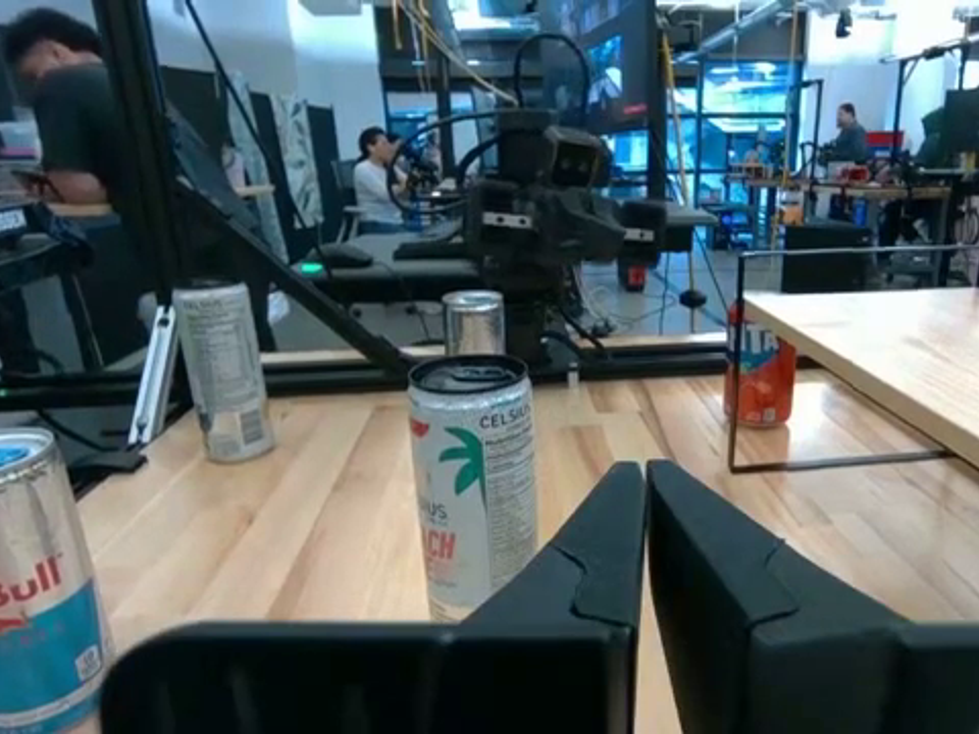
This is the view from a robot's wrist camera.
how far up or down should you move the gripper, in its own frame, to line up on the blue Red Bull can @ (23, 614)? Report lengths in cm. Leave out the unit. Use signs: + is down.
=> 14.0
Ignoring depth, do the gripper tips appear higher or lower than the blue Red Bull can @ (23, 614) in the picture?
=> higher
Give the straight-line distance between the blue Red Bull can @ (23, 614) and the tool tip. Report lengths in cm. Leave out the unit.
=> 31.7
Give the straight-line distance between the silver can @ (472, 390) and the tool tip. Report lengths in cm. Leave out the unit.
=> 18.6
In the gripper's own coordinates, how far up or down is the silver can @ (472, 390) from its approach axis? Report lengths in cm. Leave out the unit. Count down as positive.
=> 5.1
